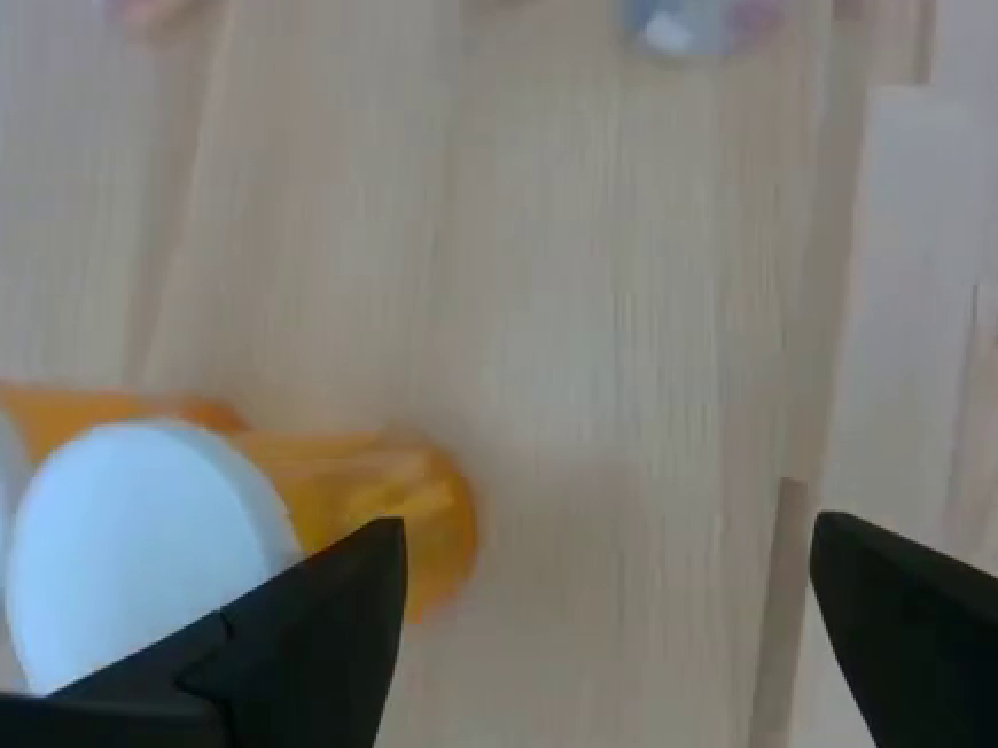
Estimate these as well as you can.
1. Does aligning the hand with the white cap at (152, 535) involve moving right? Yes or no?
no
